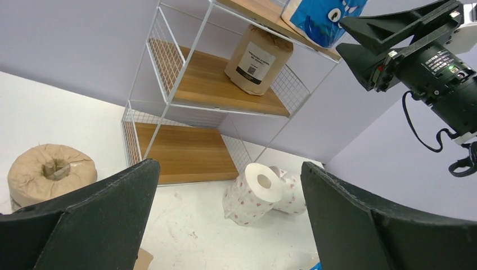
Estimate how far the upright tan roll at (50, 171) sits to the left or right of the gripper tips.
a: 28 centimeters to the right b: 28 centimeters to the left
b: 28 centimeters to the left
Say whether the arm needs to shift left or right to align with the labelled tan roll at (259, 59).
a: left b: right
b: right
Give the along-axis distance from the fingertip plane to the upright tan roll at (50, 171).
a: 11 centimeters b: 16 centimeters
a: 11 centimeters
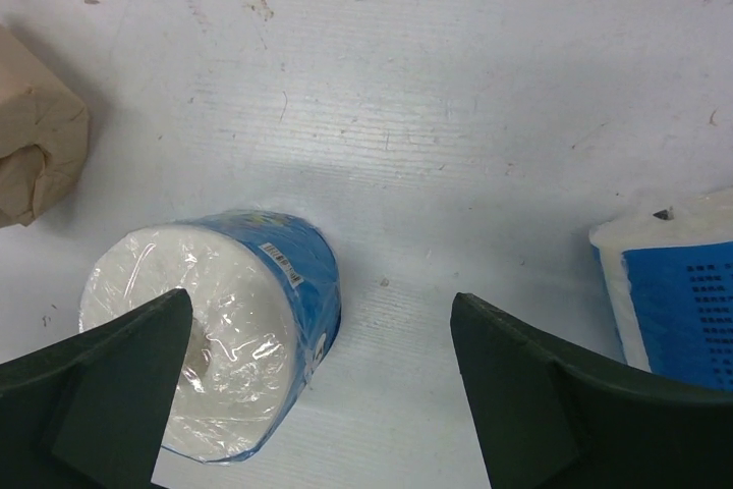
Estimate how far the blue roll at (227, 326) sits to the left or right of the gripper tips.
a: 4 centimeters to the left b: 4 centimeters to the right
a: 4 centimeters to the left
